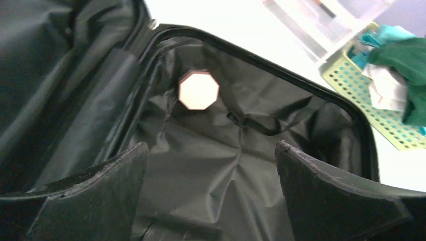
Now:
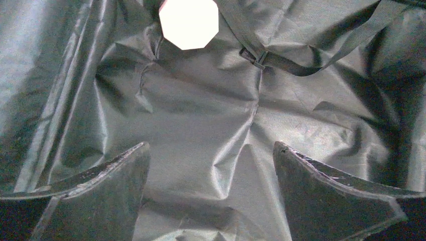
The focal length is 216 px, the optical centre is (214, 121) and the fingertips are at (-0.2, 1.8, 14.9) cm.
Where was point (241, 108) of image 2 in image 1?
[230, 152]
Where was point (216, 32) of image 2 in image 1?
[214, 100]
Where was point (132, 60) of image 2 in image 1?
[156, 112]
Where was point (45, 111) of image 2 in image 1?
[108, 137]
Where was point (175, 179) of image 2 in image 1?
[177, 203]
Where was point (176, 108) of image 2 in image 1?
[184, 148]
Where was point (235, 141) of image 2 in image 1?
[225, 176]
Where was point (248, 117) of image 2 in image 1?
[235, 160]
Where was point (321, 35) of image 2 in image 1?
[280, 111]
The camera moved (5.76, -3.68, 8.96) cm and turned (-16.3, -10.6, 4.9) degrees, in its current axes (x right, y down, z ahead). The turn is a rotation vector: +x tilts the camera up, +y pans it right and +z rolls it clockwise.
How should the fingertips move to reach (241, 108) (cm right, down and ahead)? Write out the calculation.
Same point in image 1: (230, 152)
Lens distortion: small
Corrected for the turn = (230, 152) rotated by (16.3, 10.6, -4.9) degrees = (271, 87)
Disparity in x = 271 − 241 = 30 px
Pixels from centre = 271 − 214 = 57 px
Depth = (focal length × move right − pixels from centre × move ahead) / disparity = (216 × 5.76 − 57 × 8.96) / 30 = (1244.16 − 510.72) / 30 = 733.44 / 30 = 24.4 cm
Right of the camera = (x − centre x) × depth / focal length = (241 − 214) × 24.4 / 216 = 3.0 cm
Down from the camera = (y − centre y) × depth / focal length = (108 − 121) × 24.4 / 216 = -1.5 cm
From the fingertips = (right, down, depth) − fingertips = (3.0, -1.5, 24.4) − (-0.2, 1.8, 14.9) = (3.2, -3.3, 9.5) cm
Is that point where the fingertips would close? no
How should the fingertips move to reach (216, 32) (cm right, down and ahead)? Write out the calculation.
Same point in image 1: (214, 100)
Lens distortion: small
Corrected for the turn = (214, 100) rotated by (16.3, 10.6, -4.9) degrees = (251, 32)
Disparity in x = 251 − 216 = 35 px
Pixels from centre = 251 − 214 = 37 px
Depth = (focal length × move right − pixels from centre × move ahead) / disparity = (216 × 5.76 − 37 × 8.96) / 35 = (1244.16 − 331.52) / 35 = 912.64 / 35 = 26.1 cm
Right of the camera = (x − centre x) × depth / focal length = (216 − 214) × 26.1 / 216 = 0.2 cm
Down from the camera = (y − centre y) × depth / focal length = (32 − 121) × 26.1 / 216 = -10.8 cm
From the fingertips = (right, down, depth) − fingertips = (0.2, -10.8, 26.1) − (-0.2, 1.8, 14.9) = (0.4, -12.6, 11.2) cm
Is that point where the fingertips would close? no
